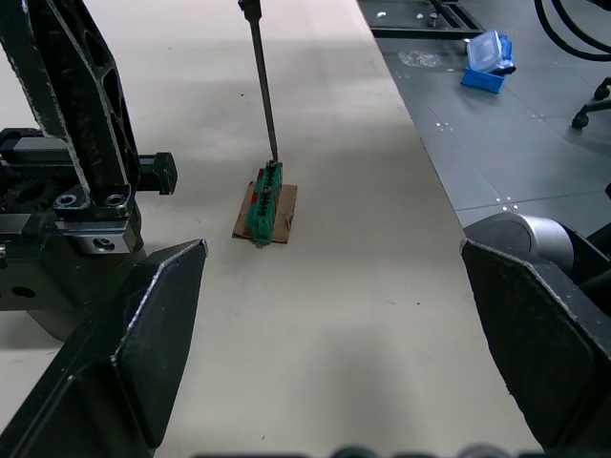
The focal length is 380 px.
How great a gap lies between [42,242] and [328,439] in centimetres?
10.6

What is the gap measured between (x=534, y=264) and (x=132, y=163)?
10.9cm

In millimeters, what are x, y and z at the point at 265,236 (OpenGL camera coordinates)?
(-19, -4, -174)

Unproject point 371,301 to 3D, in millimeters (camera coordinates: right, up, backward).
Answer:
(28, -32, -160)

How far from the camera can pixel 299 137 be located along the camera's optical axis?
23.6cm

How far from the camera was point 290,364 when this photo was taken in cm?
14.1

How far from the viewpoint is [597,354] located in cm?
5.7

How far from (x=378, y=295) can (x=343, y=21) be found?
309mm

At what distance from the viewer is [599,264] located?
1.086ft

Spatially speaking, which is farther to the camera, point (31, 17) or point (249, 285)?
point (249, 285)

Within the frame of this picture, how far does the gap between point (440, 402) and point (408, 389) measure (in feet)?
0.04

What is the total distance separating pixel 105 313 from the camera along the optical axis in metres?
0.06

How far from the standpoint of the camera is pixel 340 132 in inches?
9.52

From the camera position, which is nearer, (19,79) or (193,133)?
(19,79)

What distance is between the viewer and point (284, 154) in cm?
22.5

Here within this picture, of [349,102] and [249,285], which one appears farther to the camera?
[349,102]

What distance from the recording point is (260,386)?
5.33 inches

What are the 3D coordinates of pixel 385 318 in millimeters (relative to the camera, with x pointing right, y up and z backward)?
(33, -38, -155)

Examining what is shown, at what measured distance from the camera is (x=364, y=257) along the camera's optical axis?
6.91 inches

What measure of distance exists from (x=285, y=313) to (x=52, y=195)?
0.306 ft

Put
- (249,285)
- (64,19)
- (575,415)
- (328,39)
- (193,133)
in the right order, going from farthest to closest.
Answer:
(328,39) > (193,133) > (249,285) > (64,19) > (575,415)

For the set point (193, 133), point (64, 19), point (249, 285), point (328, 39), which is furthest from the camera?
point (328, 39)

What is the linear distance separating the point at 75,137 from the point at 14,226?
31 millimetres
